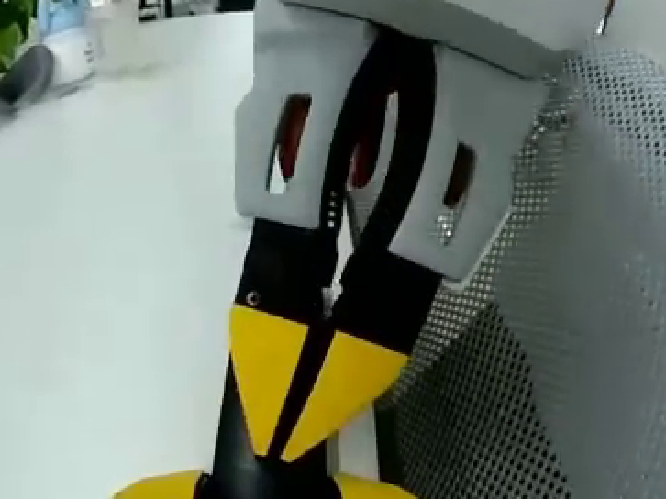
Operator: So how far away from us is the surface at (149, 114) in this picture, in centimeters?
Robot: 36.7
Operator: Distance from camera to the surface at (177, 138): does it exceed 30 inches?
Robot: no
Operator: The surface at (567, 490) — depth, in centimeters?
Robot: 12.0
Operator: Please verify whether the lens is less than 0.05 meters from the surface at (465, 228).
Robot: no
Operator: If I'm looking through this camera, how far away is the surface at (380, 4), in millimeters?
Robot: 77
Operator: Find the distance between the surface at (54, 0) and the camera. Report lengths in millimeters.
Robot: 387
